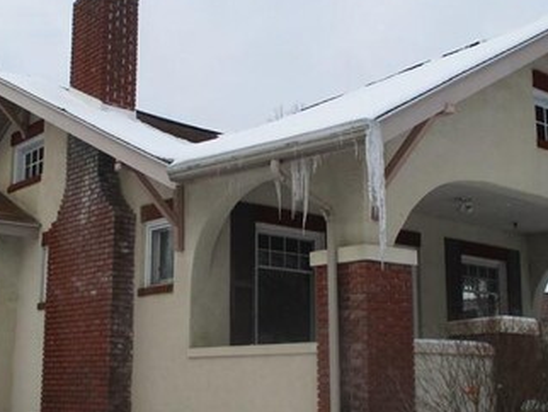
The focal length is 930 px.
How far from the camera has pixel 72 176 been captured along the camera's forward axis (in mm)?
13273

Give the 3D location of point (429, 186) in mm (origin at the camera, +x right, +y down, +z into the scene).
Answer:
(1663, -210, 10009)

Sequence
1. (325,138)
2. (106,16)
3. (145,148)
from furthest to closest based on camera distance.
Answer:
(106,16) → (145,148) → (325,138)

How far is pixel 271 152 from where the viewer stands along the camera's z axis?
8834 mm

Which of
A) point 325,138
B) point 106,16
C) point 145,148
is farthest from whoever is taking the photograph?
point 106,16

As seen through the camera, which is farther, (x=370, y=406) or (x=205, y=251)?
(x=205, y=251)

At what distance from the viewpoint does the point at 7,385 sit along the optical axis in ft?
46.5

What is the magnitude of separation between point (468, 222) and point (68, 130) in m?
6.67

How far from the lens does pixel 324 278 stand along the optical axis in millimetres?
9190

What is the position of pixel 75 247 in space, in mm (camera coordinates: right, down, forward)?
(-2750, 577, 12850)

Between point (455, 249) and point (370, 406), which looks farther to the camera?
point (455, 249)

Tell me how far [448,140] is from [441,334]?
5.03 metres

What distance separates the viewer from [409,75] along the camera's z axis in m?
10.7

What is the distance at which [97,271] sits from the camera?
12.2m

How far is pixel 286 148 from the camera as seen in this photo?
8.68 metres

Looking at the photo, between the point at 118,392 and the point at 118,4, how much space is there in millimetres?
6412

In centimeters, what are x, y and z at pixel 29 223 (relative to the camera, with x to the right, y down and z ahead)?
(-375, 27, 1420)

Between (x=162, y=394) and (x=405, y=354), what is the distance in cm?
356

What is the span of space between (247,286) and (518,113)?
159 inches

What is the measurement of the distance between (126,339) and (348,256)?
410 cm

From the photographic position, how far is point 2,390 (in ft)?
46.3

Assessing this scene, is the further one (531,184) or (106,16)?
(106,16)

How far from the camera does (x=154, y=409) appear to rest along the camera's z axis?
449 inches
